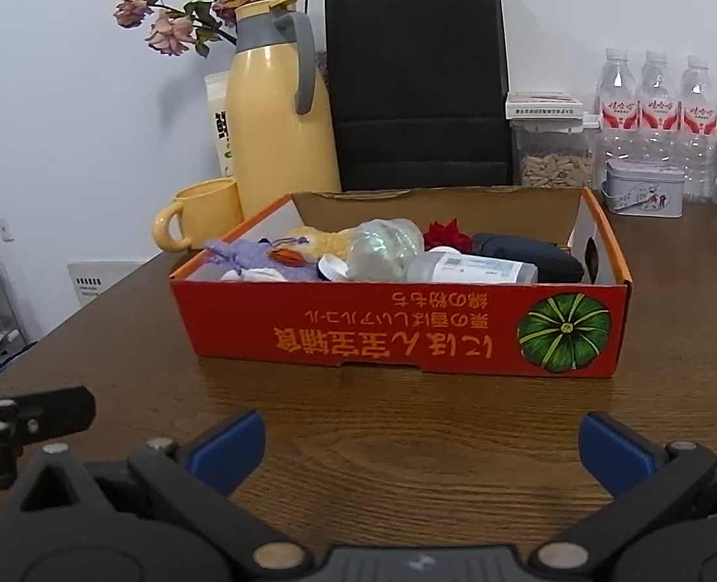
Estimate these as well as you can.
Measured from the camera, point (684, 91) is 54 centimeters away.
Measured from the camera, point (266, 217) is 49 centimeters away.
Measured from the camera, the red flower at (445, 235) is 40 centimeters away.
Measured from the camera, the dark pouch at (527, 250) is 34 centimeters away.
Measured from the camera, the white labelled bottle at (473, 269) is 31 centimeters away.
Measured from the camera, the tin at (643, 188) is 54 centimeters away.
The seed jar at (552, 149) appears at a camera distance of 57 centimeters.
distance from the red flower at (445, 235) to the tin at (643, 188) is roughly 34 centimeters
